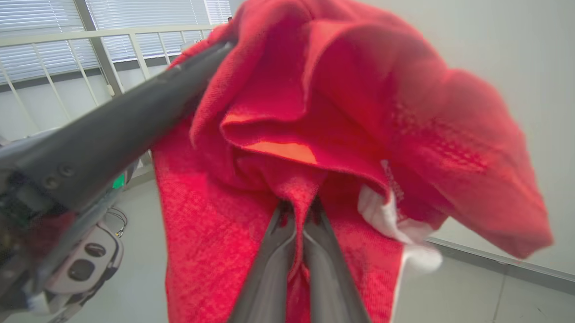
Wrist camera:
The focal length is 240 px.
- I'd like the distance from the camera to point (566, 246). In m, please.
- The depth is 0.483 m.
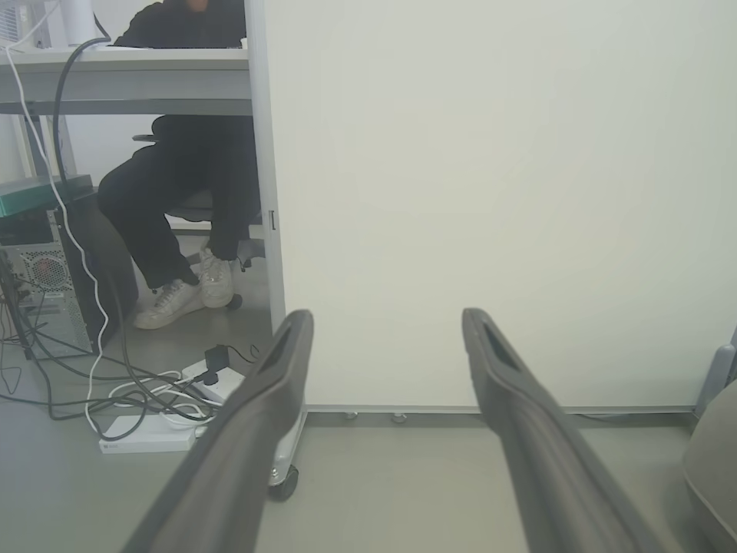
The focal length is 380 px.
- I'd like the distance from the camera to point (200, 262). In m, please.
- The depth is 1.464 m.
